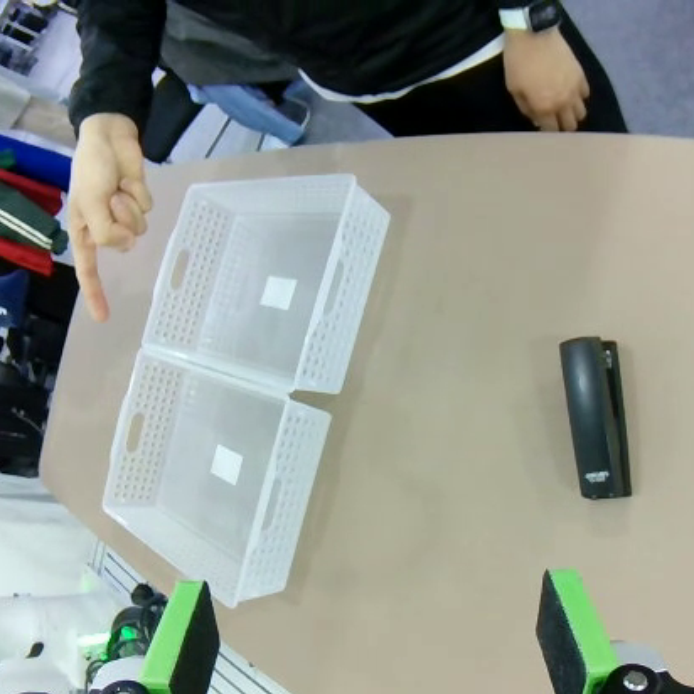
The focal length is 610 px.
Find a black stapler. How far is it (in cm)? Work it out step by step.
Location: (590, 357)
Endpoints: (587, 336), (605, 497)
Span in the image = sqrt((605 - 587)**2 + (497 - 336)**2) = 162 px
Real span ~ 11.4 cm
Depth = focal length * real span / span in the image = 610 * 11.4 / 162 = 42.9 cm
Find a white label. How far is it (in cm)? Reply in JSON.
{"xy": [278, 290], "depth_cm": 69.0}
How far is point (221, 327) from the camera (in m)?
0.743
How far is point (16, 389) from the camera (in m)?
2.687
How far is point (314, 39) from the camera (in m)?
0.566
